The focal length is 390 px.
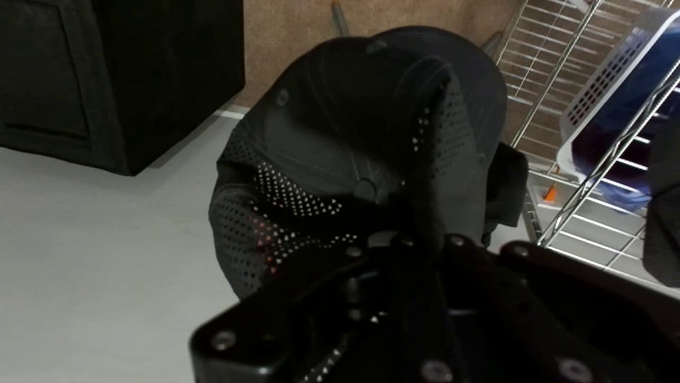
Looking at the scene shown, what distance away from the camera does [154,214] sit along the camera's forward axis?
1054 mm

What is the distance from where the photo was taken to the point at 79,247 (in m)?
0.929

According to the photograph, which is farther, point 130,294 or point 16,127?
point 16,127

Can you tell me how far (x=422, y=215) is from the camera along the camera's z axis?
0.149 metres

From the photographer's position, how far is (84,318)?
0.777 metres

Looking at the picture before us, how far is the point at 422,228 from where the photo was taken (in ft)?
0.482

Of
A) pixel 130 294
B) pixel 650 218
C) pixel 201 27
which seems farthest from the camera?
pixel 201 27

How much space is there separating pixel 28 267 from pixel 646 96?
1231mm

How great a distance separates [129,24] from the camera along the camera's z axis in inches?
34.84

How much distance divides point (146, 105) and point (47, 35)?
238 millimetres

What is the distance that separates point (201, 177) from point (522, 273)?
1.213 meters

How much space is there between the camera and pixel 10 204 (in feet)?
3.366

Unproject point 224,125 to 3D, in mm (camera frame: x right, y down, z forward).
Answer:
(-465, -262, 1536)

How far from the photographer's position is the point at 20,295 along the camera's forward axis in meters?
0.805

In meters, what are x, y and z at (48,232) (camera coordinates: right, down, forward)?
(-0.725, 0.099, 0.961)

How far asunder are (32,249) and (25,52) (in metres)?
0.455

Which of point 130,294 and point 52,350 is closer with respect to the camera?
point 52,350
